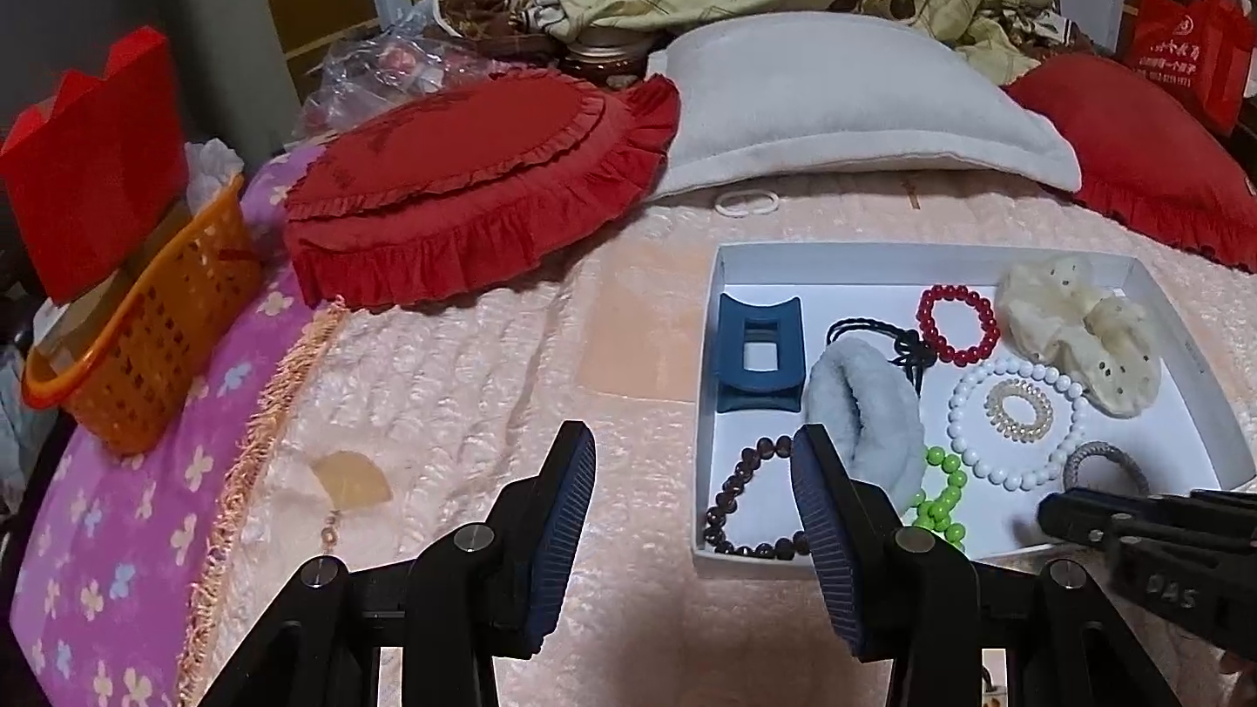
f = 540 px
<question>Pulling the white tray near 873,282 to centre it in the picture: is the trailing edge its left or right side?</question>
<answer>right</answer>
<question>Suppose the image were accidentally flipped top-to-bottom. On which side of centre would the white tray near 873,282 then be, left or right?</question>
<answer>right</answer>
